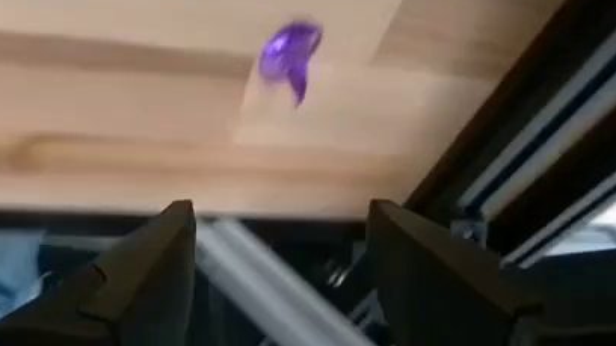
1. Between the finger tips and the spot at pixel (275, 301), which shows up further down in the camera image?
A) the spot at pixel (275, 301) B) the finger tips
A
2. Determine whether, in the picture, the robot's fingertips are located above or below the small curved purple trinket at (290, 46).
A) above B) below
B
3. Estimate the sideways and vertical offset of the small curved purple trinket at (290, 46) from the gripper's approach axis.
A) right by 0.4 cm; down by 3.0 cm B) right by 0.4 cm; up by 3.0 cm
B
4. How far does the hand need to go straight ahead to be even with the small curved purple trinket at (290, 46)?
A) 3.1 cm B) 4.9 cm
B
